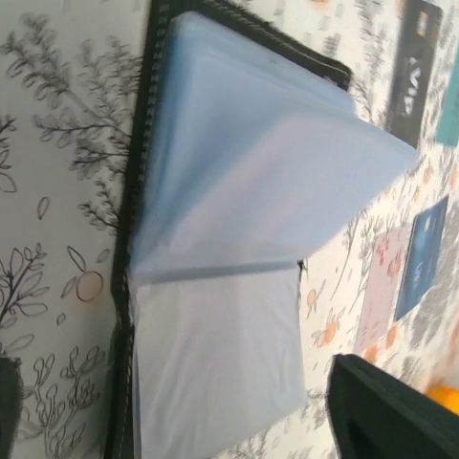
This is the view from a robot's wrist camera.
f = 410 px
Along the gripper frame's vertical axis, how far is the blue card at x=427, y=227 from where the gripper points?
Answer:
You'd move 5.5cm down.
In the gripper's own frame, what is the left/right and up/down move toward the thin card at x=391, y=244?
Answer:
Move the gripper 13.9cm right and 4.9cm down.
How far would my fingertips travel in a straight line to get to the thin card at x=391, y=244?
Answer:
The gap is 22.5cm.
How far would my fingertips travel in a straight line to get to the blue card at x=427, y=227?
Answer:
The gap is 28.8cm.
